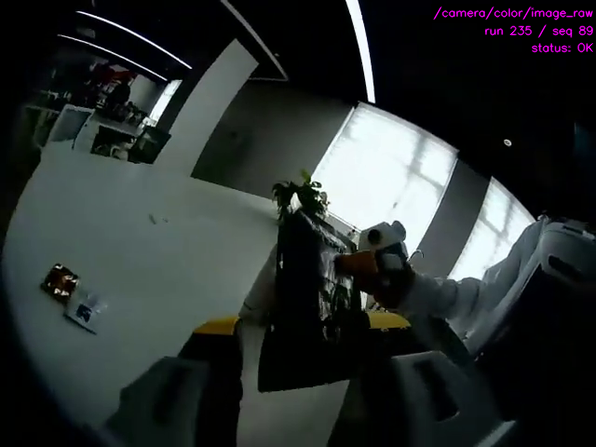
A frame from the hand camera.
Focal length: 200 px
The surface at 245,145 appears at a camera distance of 10.2ft.
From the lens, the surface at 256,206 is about 4.3ft away.
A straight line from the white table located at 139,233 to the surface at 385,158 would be 9.1ft long.
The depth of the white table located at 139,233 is 1.1ft.
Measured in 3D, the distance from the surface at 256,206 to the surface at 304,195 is 1.2ft.
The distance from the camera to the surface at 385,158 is 8.1ft.
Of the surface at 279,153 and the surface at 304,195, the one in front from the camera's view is the surface at 304,195.
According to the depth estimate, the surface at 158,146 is 5.0ft from the camera.
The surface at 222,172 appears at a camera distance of 10.5ft.
